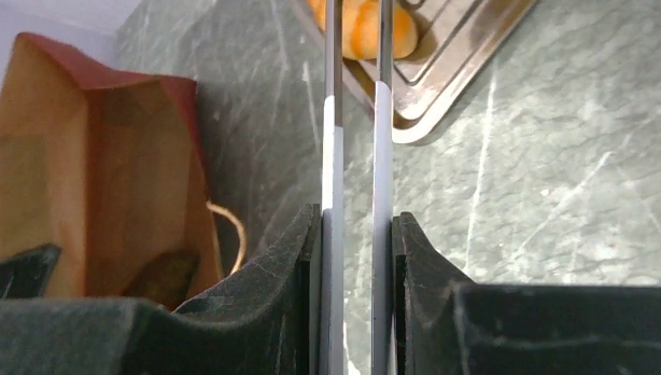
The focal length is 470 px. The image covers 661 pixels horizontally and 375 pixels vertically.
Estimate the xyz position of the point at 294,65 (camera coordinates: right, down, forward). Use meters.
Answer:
(-0.036, -0.127, 0.485)

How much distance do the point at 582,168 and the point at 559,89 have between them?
0.052m

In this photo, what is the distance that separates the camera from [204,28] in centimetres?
63.3

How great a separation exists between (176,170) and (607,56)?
1.187ft

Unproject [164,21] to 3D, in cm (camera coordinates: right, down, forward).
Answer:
(-25.1, -25.4, 72.8)

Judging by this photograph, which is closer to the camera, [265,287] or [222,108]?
[265,287]

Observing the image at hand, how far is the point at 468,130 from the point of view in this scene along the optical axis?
33.0cm

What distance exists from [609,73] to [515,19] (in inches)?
2.91

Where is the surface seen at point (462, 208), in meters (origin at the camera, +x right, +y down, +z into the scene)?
(0.097, 0.015, 0.335)

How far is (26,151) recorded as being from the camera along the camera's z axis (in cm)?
38.5

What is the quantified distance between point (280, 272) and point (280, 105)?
1.389ft

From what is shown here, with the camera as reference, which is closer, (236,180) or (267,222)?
(267,222)

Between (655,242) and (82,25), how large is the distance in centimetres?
93.5

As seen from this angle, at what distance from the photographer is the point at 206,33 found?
0.630 meters

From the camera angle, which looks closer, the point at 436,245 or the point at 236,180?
the point at 436,245

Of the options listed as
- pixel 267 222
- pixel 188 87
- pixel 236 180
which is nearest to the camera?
pixel 267 222

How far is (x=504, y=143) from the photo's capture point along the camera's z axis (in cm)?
30.9

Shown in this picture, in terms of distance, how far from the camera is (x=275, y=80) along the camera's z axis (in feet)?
1.677

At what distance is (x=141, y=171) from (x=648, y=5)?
395mm

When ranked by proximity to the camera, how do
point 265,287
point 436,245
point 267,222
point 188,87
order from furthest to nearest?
1. point 188,87
2. point 267,222
3. point 436,245
4. point 265,287

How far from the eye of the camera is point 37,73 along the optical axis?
37.8cm

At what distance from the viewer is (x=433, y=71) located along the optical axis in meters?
0.353

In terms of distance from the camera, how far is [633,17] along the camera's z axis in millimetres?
247
